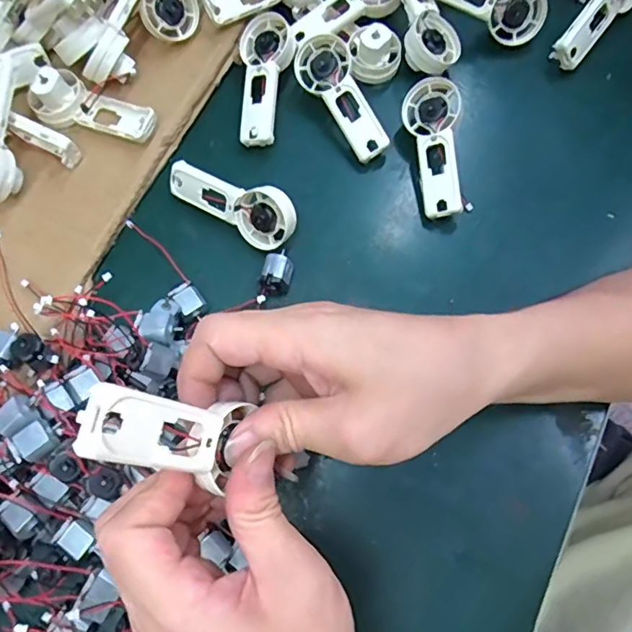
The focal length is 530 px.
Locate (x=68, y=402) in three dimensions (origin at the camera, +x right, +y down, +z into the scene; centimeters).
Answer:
(-14.4, 5.0, 31.0)

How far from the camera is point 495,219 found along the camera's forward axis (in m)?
0.369

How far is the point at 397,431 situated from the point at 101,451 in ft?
0.349

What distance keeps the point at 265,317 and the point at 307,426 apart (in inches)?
1.86

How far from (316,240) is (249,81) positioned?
5.03 inches

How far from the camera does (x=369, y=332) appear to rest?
0.211 m

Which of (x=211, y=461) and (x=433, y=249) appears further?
(x=433, y=249)

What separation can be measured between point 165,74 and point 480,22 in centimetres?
23.1

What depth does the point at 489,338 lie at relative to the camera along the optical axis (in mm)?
227

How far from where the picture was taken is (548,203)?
1.225ft

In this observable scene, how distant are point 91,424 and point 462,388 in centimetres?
13.7

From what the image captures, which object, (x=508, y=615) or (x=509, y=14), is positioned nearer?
(x=508, y=615)

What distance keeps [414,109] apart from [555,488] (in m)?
0.263

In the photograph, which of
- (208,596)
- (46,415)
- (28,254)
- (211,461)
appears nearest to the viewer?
(208,596)

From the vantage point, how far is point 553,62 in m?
0.395

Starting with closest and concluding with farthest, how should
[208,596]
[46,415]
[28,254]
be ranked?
[208,596] < [46,415] < [28,254]

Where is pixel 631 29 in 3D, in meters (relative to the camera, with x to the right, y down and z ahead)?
(0.237, -0.215, 0.400)

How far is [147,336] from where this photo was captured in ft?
1.004

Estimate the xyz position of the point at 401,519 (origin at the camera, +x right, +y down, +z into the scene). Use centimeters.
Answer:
(5.1, 12.2, 32.0)

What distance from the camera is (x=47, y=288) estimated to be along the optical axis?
34.8 centimetres

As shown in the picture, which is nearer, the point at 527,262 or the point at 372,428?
the point at 372,428

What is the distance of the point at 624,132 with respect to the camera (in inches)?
15.14

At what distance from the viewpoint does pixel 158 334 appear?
0.308 meters
